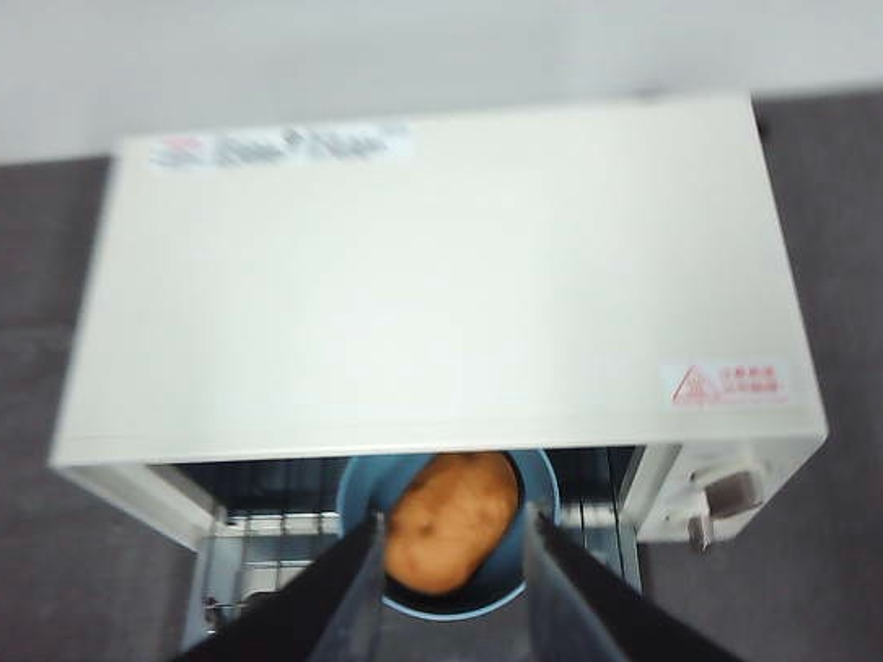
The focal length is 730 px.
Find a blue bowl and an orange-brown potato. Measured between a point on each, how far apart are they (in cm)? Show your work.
Blue bowl: pixel (375, 481), depth ~ 41.1 cm
Orange-brown potato: pixel (452, 517), depth ~ 38.6 cm
Difference in the image plane ~ 4.6 cm
Depth difference = 41.1 - 38.6 = 2.5 cm
Distance = sqrt(difference in the image plane**2 + depth difference**2) = sqrt(4.6**2 + 2.5**2) = 5.2 cm
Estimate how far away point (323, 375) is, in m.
0.35
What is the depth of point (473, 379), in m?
0.35
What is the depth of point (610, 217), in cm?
38.3
